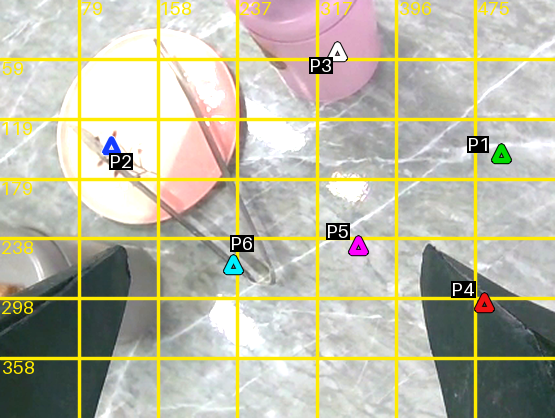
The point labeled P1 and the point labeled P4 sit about 40 cm from each other.
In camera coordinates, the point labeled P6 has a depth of 49 cm.
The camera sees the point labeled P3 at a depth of 41 cm.
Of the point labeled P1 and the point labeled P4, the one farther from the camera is the point labeled P1.
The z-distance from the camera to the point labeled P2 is 55 cm.
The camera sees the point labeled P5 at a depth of 48 cm.
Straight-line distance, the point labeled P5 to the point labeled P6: 12 cm.
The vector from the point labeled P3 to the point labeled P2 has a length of 28 cm.
